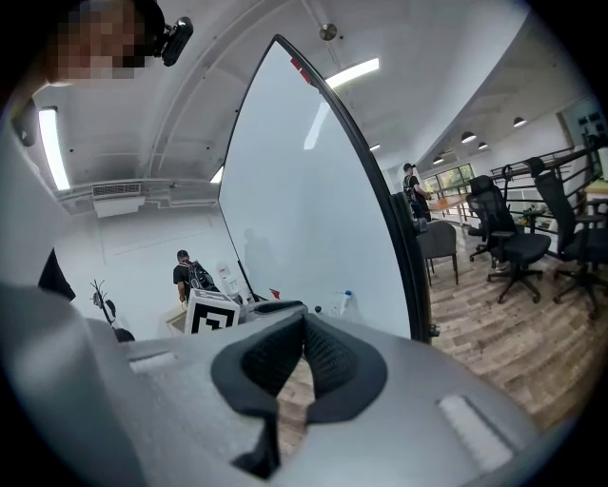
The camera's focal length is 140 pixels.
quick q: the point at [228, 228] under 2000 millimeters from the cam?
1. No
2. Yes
2.

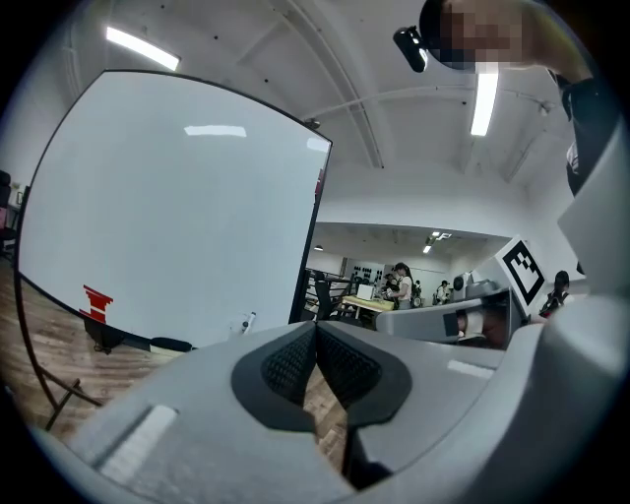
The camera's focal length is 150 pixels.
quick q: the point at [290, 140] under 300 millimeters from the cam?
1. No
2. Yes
1.

